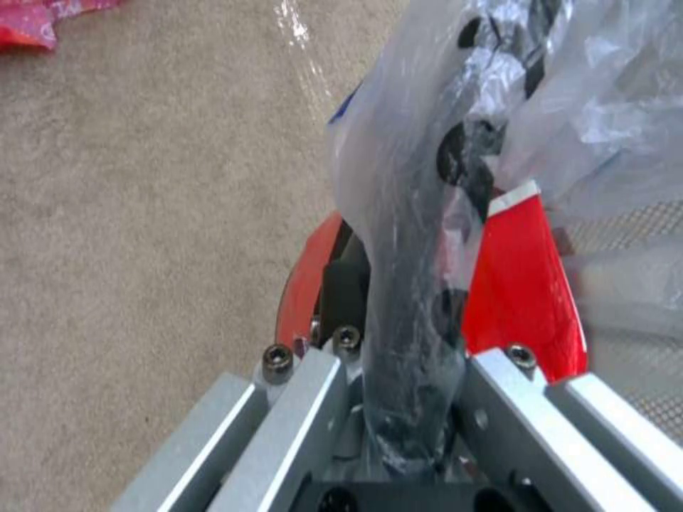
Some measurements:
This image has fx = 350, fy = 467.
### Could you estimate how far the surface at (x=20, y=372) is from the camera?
0.349 metres

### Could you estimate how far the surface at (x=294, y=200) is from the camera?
0.480 metres

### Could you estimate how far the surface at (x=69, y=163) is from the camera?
0.401 metres

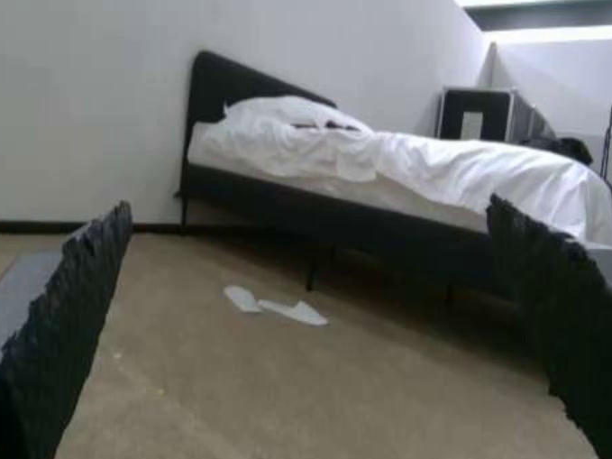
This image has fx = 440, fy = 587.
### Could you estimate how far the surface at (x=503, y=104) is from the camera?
4.817 metres

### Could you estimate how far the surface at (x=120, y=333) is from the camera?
1.197 metres

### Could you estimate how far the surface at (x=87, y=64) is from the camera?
2.091 metres

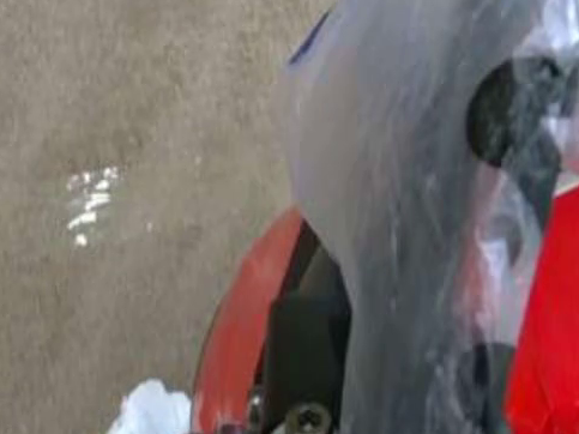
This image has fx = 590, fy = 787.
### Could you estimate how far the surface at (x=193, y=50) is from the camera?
0.513 metres

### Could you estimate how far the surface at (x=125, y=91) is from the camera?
0.482 metres

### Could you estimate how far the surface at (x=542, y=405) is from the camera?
0.182 metres

